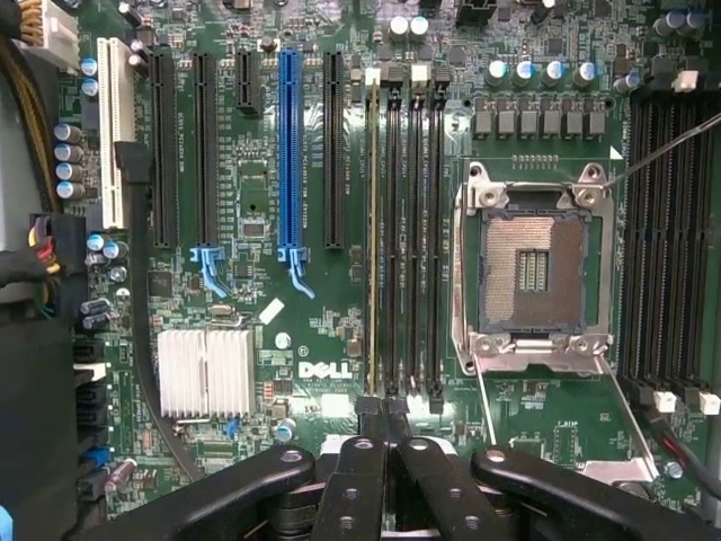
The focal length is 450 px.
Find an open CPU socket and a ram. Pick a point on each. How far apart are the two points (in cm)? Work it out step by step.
Open CPU socket: pixel (533, 271), depth ≈ 21.3 cm
Ram: pixel (373, 225), depth ≈ 20.8 cm
Gap across the image ≈ 8.0 cm
Depth gap = 21.3 - 20.8 = 0.5 cm
Total distance = sqrt(gap across the image^2 + depth gap^2) = sqrt(8.0^2 + 0.5^2) = 8.0 cm
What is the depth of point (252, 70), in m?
0.205
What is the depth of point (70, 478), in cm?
19.8
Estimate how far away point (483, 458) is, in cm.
10.1
